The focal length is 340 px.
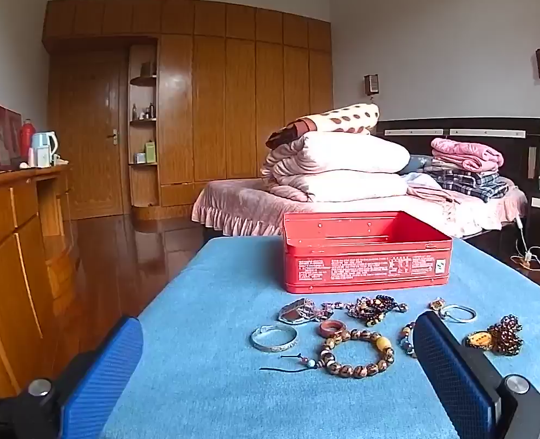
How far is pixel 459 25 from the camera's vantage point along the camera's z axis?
2372 millimetres

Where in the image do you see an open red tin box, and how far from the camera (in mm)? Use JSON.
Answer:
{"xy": [365, 251], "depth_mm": 434}

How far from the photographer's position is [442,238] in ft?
1.539

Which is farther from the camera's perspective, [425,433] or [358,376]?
[358,376]

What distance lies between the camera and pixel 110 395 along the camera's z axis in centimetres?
7.7

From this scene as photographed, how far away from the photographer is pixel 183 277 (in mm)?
506

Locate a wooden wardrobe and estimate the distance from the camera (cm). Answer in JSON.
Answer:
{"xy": [224, 93], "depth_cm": 358.8}

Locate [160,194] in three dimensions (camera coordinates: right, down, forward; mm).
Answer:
(-1182, -269, 3486)

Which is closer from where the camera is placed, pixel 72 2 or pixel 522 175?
pixel 522 175

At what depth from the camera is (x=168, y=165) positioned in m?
3.468

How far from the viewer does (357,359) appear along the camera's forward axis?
11.47 inches

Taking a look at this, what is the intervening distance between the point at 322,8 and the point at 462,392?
15.979 feet

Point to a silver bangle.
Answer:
(273,337)

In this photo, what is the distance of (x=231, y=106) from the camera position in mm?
3649

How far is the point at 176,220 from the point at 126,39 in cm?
212.6

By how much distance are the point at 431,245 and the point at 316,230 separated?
26.3cm

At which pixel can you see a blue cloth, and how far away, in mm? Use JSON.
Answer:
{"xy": [279, 420], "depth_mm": 218}

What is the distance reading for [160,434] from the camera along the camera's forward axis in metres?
0.200

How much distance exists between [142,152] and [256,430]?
366.4 centimetres

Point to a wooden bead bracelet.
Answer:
[357,355]

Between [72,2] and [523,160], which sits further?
[72,2]

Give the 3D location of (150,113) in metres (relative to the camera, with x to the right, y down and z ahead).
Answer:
(-1.324, -1.172, 3.422)

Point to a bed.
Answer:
[359, 202]
